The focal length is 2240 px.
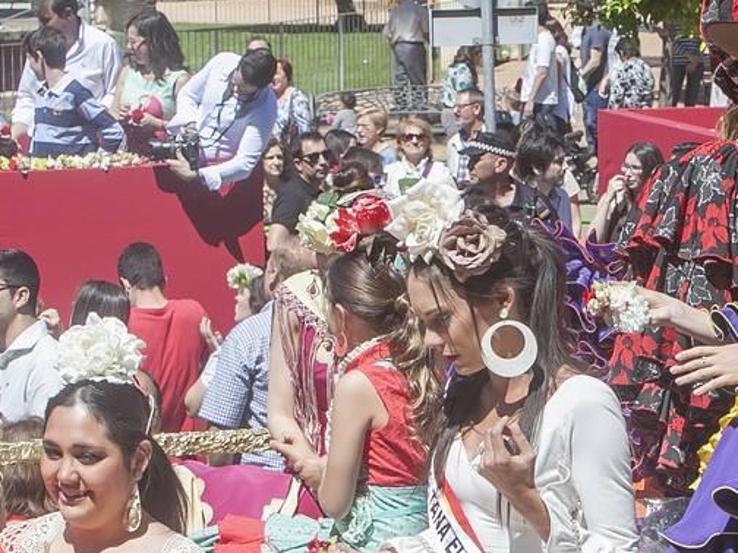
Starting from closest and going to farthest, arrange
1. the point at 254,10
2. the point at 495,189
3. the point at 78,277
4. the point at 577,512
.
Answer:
the point at 577,512 < the point at 495,189 < the point at 78,277 < the point at 254,10

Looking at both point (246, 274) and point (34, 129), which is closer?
point (246, 274)

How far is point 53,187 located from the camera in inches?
463

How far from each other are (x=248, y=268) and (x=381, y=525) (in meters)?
3.80

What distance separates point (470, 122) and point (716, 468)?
10258 millimetres

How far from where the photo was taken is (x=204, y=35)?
3089cm

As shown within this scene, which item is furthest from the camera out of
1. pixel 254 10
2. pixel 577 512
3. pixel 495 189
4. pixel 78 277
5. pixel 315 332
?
pixel 254 10

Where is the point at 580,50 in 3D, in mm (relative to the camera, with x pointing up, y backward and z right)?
(2413, -23767, 2253)

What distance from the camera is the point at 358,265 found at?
18.3 ft

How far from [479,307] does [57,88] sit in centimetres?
863

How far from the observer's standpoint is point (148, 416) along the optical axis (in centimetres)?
450

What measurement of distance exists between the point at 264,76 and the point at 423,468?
695 cm

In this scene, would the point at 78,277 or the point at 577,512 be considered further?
the point at 78,277

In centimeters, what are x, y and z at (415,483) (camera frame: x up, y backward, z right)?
(-50, -549, 11)

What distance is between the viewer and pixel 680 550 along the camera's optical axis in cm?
448

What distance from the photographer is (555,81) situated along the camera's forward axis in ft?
64.7

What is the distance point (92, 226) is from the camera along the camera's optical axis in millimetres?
11898

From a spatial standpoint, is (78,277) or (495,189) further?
(78,277)

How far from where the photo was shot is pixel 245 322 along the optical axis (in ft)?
26.7

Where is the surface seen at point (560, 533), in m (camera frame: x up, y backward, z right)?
(-0.47, -4.15, 0.35)

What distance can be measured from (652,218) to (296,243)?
3.14m

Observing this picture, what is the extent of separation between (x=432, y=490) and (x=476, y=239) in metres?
0.51

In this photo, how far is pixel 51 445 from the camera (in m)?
4.40
